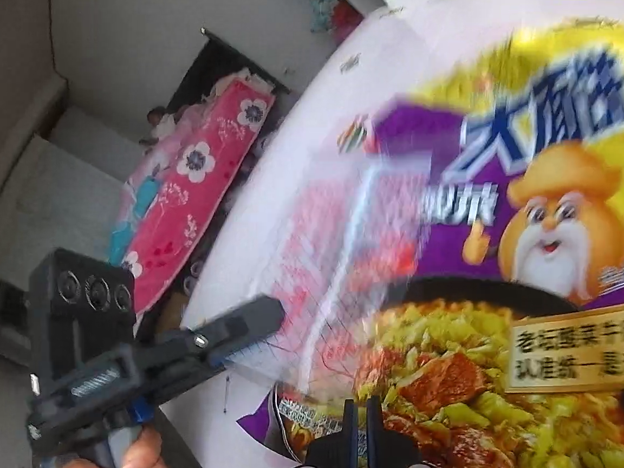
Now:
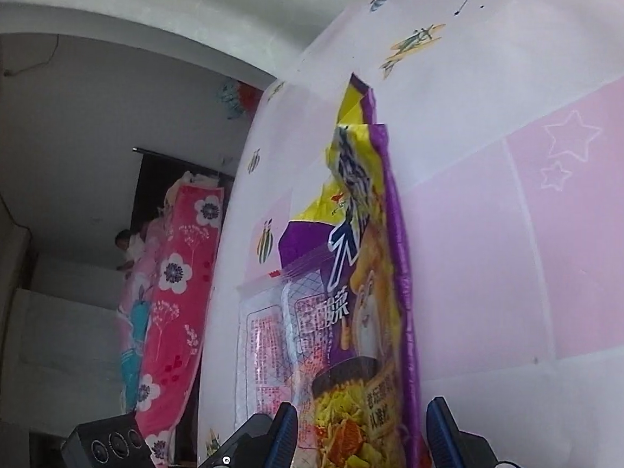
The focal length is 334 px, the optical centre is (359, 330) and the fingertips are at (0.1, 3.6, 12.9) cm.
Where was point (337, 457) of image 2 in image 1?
[424, 398]
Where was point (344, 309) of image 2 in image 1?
[483, 213]
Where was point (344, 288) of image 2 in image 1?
[489, 188]
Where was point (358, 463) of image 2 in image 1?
[467, 416]
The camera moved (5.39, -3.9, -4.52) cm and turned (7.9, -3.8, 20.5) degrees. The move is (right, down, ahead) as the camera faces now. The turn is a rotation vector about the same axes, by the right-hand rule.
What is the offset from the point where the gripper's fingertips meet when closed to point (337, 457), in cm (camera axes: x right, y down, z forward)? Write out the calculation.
Same point in image 1: (424, 398)
Lens distortion: small
With the camera's turn undone = (424, 398) rotated by (-7.9, 3.8, -20.5) degrees = (479, 415)
Shift in x = 479 - 337 = 142 px
Pixels from centre = 479 - 359 = 120 px
Depth = (focal length * move right - pixels from centre * move ahead) / shift = (334 * 5.39 - 120 * (-4.52)) / 142 = (1800.26 - (-542.4)) / 142 = 2342.66 / 142 = 16.5 cm
Right of the camera ~ -1.2 cm
Down from the camera ~ 6.7 cm
From the fingertips = (right, down, depth) - fingertips = (-1.2, 6.7, 16.5) - (0.1, 3.6, 12.9) = (-1.3, 3.1, 3.6) cm
Between the fingers? no
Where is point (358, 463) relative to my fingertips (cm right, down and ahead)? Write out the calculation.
Same point in image 1: (467, 416)
Lens distortion: small
With the camera's turn undone = (467, 416) rotated by (-7.9, 3.8, -20.5) degrees = (530, 418)
Shift in x = 530 - 358 = 172 px
Pixels from centre = 530 - 359 = 171 px
Depth = (focal length * move right - pixels from centre * move ahead) / shift = (334 * 5.39 - 171 * (-4.52)) / 172 = (1800.26 - (-772.92)) / 172 = 2573.18 / 172 = 15.0 cm
Right of the camera ~ 0.0 cm
Down from the camera ~ 6.3 cm
From the fingertips = (right, down, depth) - fingertips = (0.0, 6.3, 15.0) - (0.1, 3.6, 12.9) = (-0.1, 2.7, 2.1) cm
Between the fingers? no
